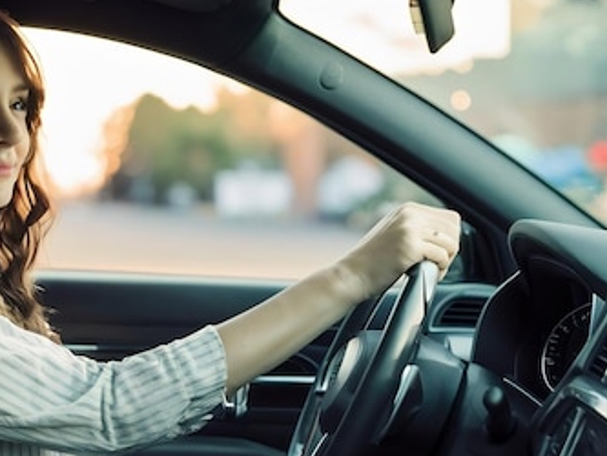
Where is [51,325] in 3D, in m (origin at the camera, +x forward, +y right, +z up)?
(2.96, -0.60, -0.23)

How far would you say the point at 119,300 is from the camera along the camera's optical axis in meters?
3.03

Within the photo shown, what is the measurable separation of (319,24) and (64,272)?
0.95 meters

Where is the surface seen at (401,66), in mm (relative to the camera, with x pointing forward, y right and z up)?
(2684, 211, 346)

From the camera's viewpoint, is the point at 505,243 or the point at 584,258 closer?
the point at 584,258

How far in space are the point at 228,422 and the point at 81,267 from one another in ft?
1.96

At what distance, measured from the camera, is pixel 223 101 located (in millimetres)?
3610

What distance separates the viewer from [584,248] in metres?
1.74

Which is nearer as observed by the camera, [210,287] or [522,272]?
[522,272]

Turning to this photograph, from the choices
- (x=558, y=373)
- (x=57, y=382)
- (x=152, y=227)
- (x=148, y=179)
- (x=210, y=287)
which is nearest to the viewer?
(x=57, y=382)

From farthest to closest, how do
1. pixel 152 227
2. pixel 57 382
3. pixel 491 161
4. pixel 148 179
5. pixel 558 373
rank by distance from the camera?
pixel 148 179
pixel 152 227
pixel 491 161
pixel 558 373
pixel 57 382

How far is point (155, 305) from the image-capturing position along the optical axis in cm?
304

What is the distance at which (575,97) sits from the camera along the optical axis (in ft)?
38.8

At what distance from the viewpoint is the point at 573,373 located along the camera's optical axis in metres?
1.67

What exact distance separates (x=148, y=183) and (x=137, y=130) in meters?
3.75

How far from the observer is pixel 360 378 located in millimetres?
1667

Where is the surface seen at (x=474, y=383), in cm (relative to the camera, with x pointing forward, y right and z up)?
(194, 26, -24)

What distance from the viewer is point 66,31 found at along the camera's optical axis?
2.79 m

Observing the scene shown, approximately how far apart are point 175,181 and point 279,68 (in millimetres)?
8401

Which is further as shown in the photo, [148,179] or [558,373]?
[148,179]

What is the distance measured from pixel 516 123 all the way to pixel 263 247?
2830 millimetres

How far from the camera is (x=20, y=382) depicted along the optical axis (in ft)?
5.06

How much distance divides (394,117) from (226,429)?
2.78 feet
